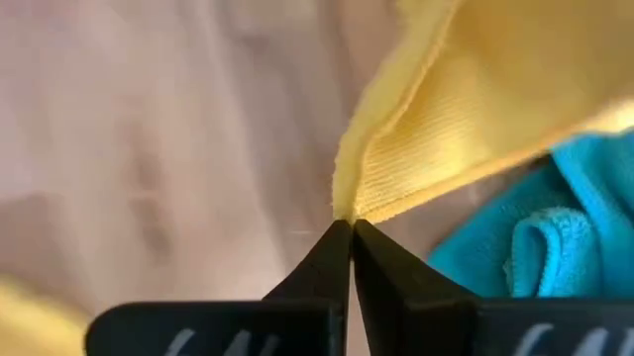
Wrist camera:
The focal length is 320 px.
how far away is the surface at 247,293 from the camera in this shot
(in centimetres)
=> 14.7
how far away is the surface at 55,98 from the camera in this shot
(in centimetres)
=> 14.9
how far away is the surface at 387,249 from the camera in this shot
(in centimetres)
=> 8.1
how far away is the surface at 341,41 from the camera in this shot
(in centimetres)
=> 14.7
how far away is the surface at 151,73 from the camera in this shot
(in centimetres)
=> 14.8
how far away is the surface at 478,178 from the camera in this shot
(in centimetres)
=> 14.4
